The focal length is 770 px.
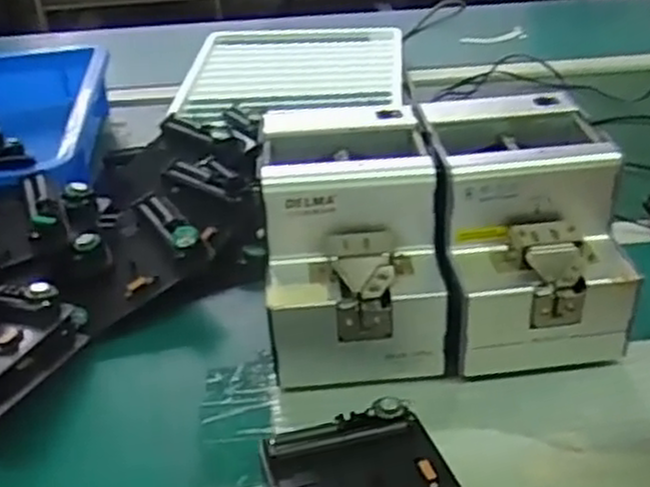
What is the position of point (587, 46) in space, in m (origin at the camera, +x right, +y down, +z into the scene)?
(0.528, -0.397, 1.542)

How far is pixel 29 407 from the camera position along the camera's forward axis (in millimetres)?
560

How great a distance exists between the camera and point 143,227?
0.691m

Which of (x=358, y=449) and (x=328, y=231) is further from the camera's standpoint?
(x=328, y=231)

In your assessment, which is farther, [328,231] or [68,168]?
[68,168]

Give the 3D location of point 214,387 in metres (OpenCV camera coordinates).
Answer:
(-0.082, 0.108, 0.573)

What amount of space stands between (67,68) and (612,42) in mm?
1026

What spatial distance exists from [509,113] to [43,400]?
1.396 ft

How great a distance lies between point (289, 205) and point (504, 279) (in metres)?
0.160

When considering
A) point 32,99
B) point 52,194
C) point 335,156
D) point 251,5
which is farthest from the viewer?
point 251,5

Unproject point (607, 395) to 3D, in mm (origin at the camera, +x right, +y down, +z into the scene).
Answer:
(205, 111, 548)

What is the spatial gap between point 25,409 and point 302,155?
28.1cm

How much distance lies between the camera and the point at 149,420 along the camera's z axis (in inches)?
22.36

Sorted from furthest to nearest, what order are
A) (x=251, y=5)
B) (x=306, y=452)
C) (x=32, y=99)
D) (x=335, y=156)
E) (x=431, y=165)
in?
(x=251, y=5) > (x=32, y=99) > (x=335, y=156) > (x=431, y=165) > (x=306, y=452)

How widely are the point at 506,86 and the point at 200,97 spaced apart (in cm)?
42.4

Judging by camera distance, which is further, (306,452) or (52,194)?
(52,194)

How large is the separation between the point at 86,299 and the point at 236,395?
165mm

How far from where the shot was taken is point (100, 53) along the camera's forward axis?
1.021 meters

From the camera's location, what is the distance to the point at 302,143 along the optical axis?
61.3 centimetres

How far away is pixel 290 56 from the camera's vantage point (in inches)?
44.42

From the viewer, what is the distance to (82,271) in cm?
65.3

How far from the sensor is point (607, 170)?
0.548 m

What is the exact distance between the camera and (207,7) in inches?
100.18
